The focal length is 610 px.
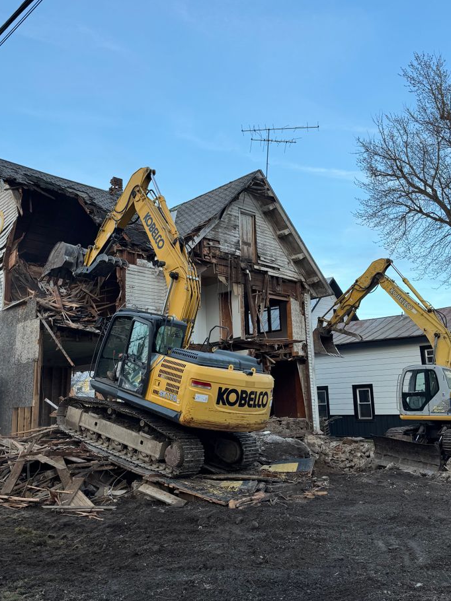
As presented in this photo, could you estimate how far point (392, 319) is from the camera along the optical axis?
2596 centimetres

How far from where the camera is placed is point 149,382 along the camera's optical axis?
10.2 meters

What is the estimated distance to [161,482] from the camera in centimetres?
952

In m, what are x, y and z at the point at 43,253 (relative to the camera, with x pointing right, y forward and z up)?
(-5.55, 18.34, 1.43)

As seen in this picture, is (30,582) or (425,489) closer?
(30,582)

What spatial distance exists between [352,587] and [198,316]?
49.4 feet

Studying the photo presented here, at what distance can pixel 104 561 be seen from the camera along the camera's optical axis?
6175 millimetres

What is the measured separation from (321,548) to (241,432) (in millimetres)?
4130

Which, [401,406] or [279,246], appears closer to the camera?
[401,406]

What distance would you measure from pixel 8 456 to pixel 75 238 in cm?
894

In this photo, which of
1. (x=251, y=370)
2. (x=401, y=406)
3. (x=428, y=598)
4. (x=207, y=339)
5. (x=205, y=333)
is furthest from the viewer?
(x=205, y=333)

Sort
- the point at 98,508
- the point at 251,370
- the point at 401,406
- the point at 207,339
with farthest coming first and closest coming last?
1. the point at 401,406
2. the point at 207,339
3. the point at 251,370
4. the point at 98,508

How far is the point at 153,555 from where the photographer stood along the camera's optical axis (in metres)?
6.38

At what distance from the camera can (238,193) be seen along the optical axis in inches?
733

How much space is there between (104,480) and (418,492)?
523 cm

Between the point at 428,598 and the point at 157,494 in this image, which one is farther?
the point at 157,494

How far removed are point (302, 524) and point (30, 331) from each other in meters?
9.52

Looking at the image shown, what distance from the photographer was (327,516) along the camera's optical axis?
26.5ft

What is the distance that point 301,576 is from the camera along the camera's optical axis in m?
5.54

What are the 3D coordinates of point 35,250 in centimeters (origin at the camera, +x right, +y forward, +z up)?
(-576, 1815, 151)

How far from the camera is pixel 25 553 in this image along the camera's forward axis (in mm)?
6509

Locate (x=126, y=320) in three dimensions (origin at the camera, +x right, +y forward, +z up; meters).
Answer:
(-1.80, 10.99, -0.36)

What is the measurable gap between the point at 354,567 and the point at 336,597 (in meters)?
0.90
